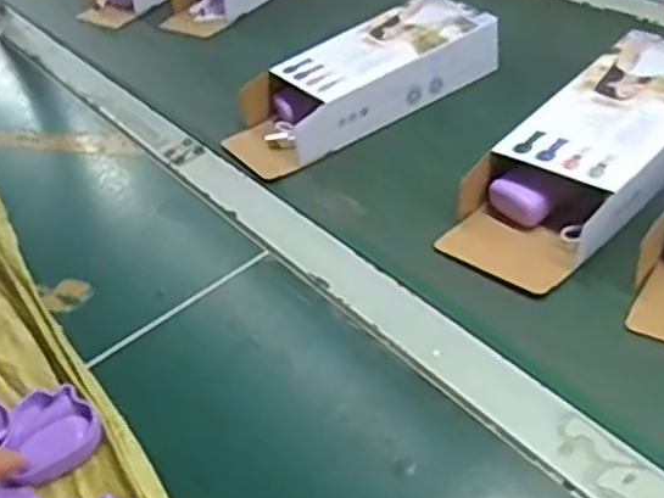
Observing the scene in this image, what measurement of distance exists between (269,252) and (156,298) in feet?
0.296

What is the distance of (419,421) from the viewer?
459 mm

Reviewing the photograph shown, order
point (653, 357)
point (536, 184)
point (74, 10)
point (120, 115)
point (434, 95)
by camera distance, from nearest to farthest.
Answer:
point (653, 357) < point (536, 184) < point (434, 95) < point (120, 115) < point (74, 10)

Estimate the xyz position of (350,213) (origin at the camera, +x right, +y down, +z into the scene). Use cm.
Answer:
(1.4, -2.7, 61.4)

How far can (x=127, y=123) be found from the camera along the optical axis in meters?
0.772

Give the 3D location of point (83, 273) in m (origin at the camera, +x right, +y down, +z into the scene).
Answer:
(-0.196, 0.019, 0.622)

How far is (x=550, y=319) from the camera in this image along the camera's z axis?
0.500 metres

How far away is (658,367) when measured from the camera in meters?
0.461

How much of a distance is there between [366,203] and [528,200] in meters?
0.128

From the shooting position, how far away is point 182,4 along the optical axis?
3.155ft

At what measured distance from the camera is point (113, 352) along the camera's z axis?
1.819 feet

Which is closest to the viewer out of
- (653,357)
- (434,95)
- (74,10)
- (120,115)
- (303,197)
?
(653,357)

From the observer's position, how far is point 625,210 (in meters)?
0.534

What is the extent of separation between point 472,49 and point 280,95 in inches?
6.79

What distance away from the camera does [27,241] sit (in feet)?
2.171

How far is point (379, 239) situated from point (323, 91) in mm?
151

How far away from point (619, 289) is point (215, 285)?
0.912 feet

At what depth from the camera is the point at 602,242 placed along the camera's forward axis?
20.97 inches

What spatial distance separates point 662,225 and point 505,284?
0.337 feet

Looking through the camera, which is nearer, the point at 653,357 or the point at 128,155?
the point at 653,357

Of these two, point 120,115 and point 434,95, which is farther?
point 120,115

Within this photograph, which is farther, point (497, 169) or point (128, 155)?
point (128, 155)

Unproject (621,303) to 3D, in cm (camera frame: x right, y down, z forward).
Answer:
(18.1, 3.4, 50.0)
